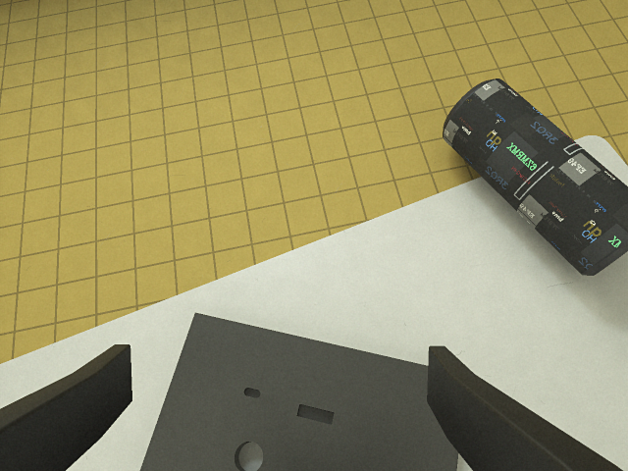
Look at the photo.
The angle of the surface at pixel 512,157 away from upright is 44°.
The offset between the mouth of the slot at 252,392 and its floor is 0.4 centimetres.
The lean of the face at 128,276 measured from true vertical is 90°.
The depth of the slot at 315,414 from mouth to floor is 0.5 centimetres.
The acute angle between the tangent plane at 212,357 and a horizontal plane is 0°.
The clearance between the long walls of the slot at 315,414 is 0.7 centimetres.
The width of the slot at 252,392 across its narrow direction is 0.5 centimetres.
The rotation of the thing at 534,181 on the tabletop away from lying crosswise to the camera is 55°.
